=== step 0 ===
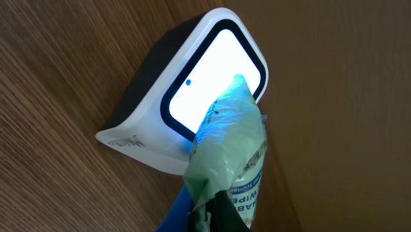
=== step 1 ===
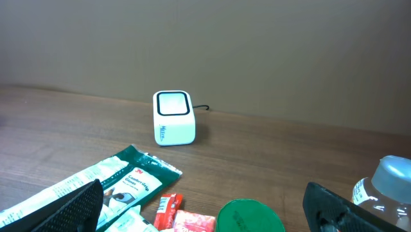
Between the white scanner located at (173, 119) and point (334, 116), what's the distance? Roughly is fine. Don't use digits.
four hundred fifty-three millimetres
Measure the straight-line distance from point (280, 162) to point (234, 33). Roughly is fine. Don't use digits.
three hundred thirty-nine millimetres
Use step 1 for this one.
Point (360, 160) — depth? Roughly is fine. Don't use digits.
four hundred forty-six millimetres
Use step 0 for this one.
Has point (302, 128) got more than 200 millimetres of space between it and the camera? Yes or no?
yes
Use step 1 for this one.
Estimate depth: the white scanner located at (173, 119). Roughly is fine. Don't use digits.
four hundred forty-six millimetres
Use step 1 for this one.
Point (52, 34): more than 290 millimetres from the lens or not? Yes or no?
yes
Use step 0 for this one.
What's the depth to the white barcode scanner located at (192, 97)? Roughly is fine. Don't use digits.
one hundred forty-two millimetres
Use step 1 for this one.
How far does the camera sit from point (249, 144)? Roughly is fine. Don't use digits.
four hundred eighty-two millimetres
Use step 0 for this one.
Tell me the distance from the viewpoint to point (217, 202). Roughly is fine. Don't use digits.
seventy-three millimetres
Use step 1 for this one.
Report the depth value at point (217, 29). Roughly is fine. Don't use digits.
five hundred forty-six millimetres
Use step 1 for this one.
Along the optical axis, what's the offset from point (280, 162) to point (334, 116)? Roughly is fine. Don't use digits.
one hundred fifty-eight millimetres
